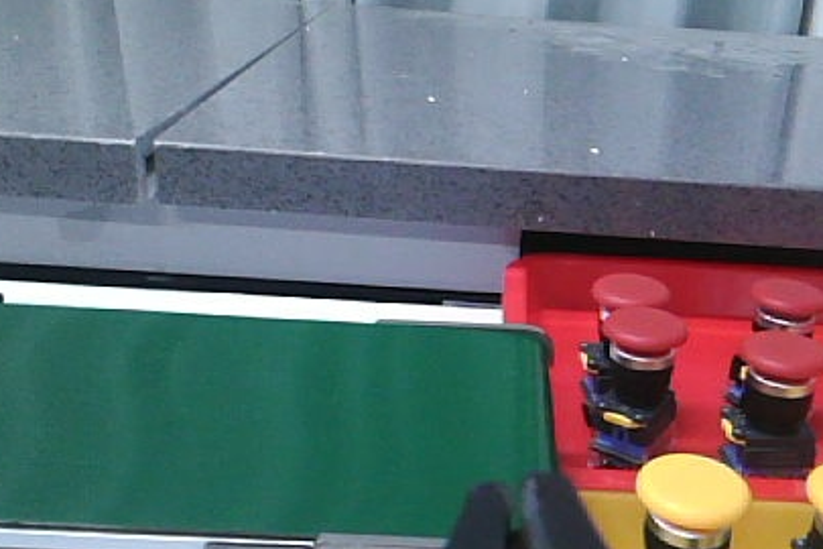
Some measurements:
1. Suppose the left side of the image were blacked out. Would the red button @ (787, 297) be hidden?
no
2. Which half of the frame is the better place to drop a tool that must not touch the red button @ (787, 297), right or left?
left
